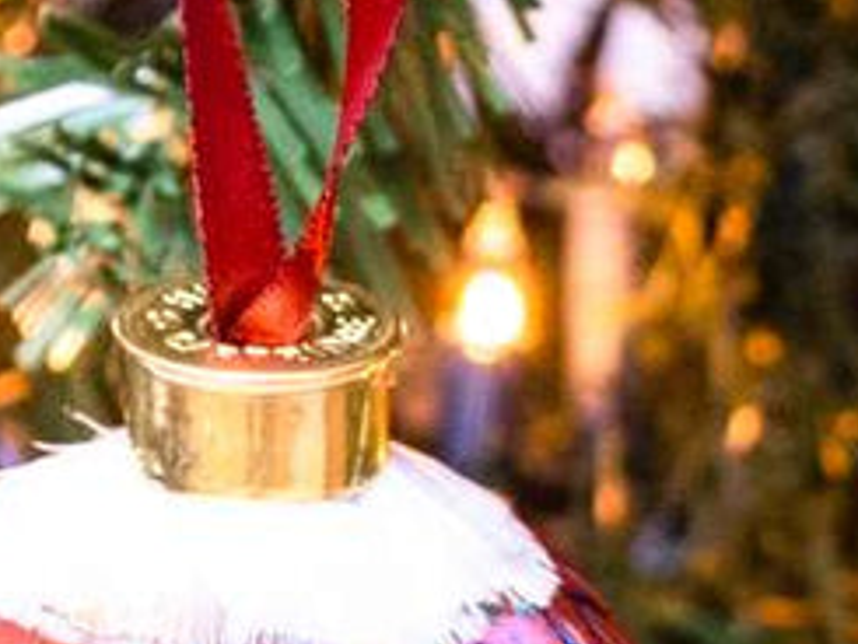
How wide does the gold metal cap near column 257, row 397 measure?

approx. 2.2 cm

